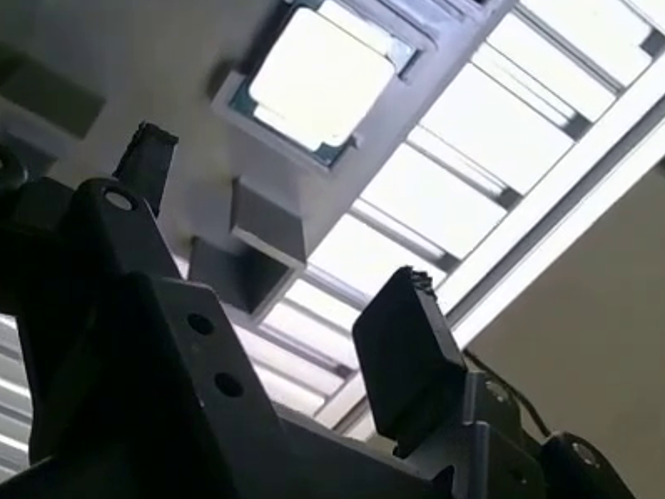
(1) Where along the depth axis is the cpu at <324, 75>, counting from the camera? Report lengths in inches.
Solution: 9.3 inches
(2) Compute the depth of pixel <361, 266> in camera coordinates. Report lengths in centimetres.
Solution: 30.8 centimetres
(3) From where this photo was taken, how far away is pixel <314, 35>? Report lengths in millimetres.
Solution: 228 millimetres
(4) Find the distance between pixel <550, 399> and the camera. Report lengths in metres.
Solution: 1.519 metres
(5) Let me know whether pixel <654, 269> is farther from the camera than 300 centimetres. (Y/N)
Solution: N
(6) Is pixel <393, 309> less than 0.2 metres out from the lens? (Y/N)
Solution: Y
